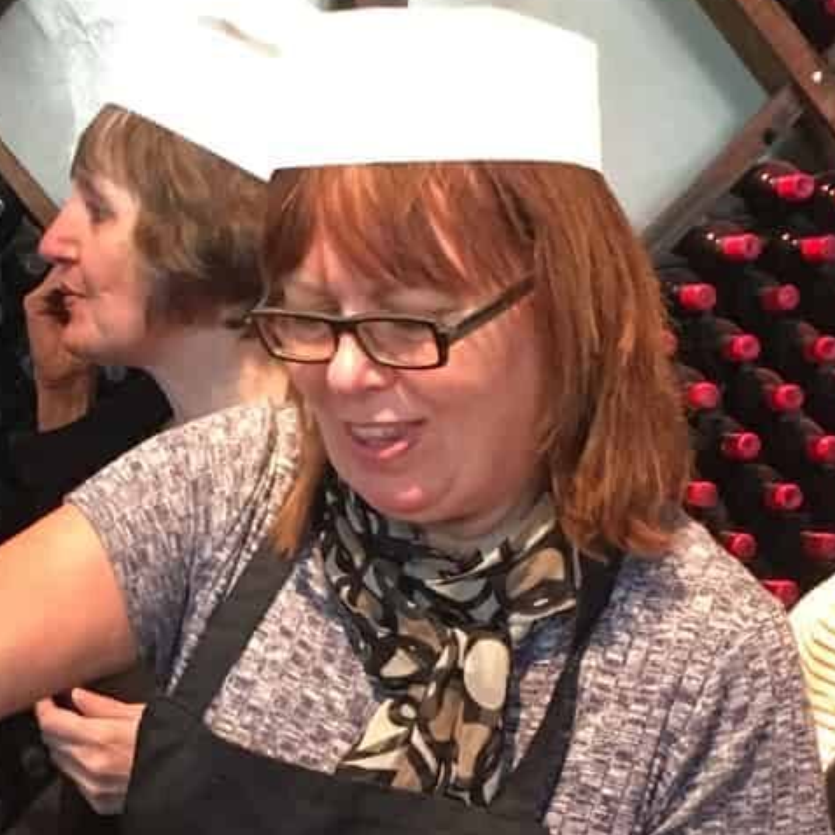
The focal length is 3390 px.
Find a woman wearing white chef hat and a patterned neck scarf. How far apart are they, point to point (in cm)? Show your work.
Woman wearing white chef hat: pixel (389, 739), depth ≈ 213.1 cm
Patterned neck scarf: pixel (442, 639), depth ≈ 214.4 cm
Difference across the image ≈ 7.2 cm
Depth difference = 214.4 − 213.1 = 1.3 cm
Total distance = √(difference across the image² + depth difference²) = √(7.2² + 1.3²) = 7.3 cm
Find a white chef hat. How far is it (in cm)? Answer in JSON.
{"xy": [436, 90], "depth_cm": 212.9}
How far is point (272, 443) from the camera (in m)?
2.259
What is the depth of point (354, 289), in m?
2.102
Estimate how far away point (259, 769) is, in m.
2.137
